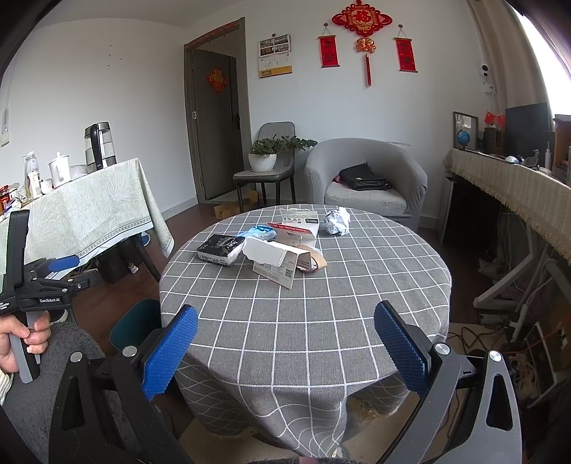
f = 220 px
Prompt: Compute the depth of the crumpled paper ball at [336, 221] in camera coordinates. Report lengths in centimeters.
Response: The camera is 39.7 cm from the crumpled paper ball at [336, 221].

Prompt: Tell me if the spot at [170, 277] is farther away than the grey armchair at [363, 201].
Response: No.

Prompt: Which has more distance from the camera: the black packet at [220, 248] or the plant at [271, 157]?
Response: The plant is more distant.

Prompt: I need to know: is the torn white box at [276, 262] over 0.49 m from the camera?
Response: No.

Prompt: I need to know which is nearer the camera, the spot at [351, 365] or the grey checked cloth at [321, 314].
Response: the spot at [351, 365]

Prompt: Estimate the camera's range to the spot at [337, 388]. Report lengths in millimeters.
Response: Maybe 157 mm.

